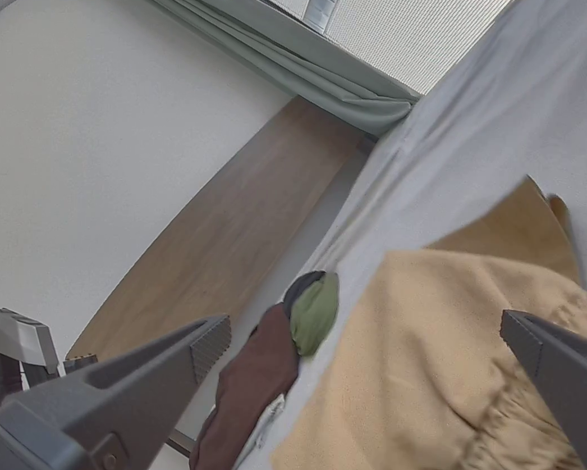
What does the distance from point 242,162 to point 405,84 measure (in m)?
0.759

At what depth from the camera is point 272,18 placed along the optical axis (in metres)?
1.050

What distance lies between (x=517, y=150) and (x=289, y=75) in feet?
3.981

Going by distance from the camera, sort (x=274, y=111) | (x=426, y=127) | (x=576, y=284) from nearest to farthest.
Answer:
(x=576, y=284)
(x=426, y=127)
(x=274, y=111)

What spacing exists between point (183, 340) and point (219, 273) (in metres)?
0.986

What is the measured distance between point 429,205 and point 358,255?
0.658 ft

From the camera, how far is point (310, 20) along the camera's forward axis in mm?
1054

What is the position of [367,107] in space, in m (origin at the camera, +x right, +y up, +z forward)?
(0.297, 0.528, 1.106)

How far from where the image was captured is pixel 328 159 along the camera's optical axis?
1245 mm

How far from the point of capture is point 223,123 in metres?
1.250

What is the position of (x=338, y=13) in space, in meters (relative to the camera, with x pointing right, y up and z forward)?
(0.145, 0.884, 0.949)

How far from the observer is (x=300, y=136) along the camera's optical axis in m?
1.256

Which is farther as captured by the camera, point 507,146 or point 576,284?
point 507,146

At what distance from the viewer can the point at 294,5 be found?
1.037 metres

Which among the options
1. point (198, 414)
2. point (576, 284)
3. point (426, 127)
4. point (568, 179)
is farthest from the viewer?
point (198, 414)

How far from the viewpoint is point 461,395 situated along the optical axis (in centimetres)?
12.2

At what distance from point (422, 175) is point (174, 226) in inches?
35.66

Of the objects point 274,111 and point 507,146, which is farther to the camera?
point 274,111

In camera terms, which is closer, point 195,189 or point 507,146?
point 507,146

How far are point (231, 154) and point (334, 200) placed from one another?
0.478 meters

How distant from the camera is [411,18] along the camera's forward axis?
80.7cm

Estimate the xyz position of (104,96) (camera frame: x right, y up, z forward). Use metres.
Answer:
(-0.913, 0.580, 1.174)

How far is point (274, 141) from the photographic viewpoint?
1.228m
